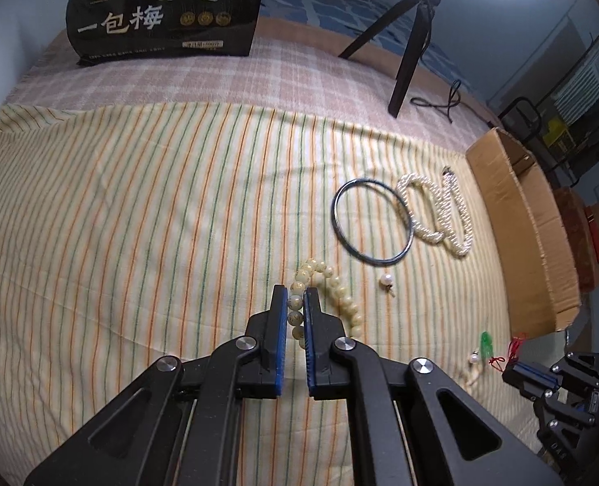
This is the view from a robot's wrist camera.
Input: What is the distance between the camera and the striped cloth at (128,238)? (in centimeters)
Output: That's 13.0 centimeters.
Input: What is the distance between the camera and the tripod at (411,46)? (in centimeters)
Output: That's 20.7 centimeters.
Input: What is the distance between the camera and the single pearl earring at (387,281)? (in centimeters)
Output: That's 16.6 centimeters.
Input: What is the distance between the camera and the spot at (342,148)? (in centimeters)
Output: That's 20.6 centimeters.
Input: What is the distance between the camera and the spot at (232,357)? (in centimeters)
Output: That's 7.2 centimeters.
Input: What is the distance between the camera and the spot at (485,273)? (in centimeters)
Output: That's 20.9 centimeters.
